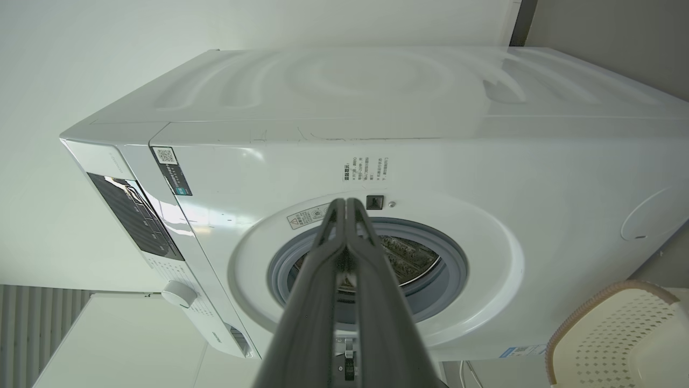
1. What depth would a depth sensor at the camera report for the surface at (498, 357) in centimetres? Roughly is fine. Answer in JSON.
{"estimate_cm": 63}
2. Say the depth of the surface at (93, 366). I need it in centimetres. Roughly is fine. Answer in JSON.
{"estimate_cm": 115}
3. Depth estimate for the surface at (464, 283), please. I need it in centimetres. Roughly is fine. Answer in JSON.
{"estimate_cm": 46}
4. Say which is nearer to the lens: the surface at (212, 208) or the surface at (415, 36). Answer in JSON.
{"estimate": "surface at (212, 208)"}
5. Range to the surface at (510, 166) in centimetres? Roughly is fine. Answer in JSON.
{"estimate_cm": 29}
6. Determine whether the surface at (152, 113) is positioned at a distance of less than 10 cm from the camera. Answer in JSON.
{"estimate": false}
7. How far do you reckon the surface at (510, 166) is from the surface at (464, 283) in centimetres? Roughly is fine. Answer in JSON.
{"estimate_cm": 26}
